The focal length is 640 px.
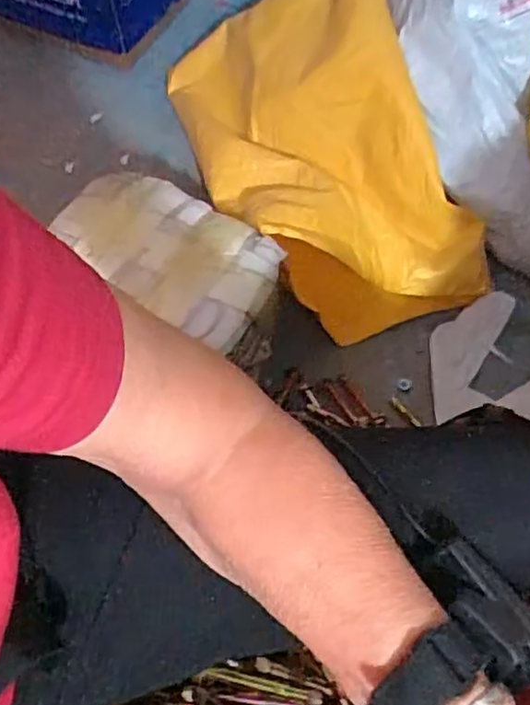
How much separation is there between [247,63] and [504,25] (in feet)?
1.281

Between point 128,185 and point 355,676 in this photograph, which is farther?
point 128,185

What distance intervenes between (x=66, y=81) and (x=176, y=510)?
0.926 m

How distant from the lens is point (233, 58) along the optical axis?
0.991 meters

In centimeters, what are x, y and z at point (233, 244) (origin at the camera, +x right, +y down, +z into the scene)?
(-3.5, -12.4, 73.4)

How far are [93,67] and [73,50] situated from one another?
58 mm

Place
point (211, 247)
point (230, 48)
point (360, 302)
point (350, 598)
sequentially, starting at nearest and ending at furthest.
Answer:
point (350, 598) < point (211, 247) < point (360, 302) < point (230, 48)

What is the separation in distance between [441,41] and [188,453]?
36.49 inches

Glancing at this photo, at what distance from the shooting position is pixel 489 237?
0.898m

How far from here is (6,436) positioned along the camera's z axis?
0.758 feet

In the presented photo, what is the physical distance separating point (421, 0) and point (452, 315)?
18.21 inches

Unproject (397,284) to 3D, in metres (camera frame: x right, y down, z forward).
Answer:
(0.181, -0.092, 0.859)

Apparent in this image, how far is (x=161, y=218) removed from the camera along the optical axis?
747 mm

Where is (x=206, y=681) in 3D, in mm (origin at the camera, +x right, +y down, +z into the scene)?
(-47, 267, 517)

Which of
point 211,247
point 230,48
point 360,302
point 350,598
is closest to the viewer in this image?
point 350,598

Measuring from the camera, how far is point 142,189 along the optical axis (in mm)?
766

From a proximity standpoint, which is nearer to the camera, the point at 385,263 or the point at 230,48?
the point at 385,263

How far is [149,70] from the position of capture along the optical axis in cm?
103.4

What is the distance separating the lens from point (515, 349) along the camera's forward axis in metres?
0.900

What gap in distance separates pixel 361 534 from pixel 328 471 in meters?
0.032

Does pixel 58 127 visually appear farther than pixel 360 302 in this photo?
Yes

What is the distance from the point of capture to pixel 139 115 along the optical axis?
1.044m

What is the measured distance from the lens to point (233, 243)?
0.733 m
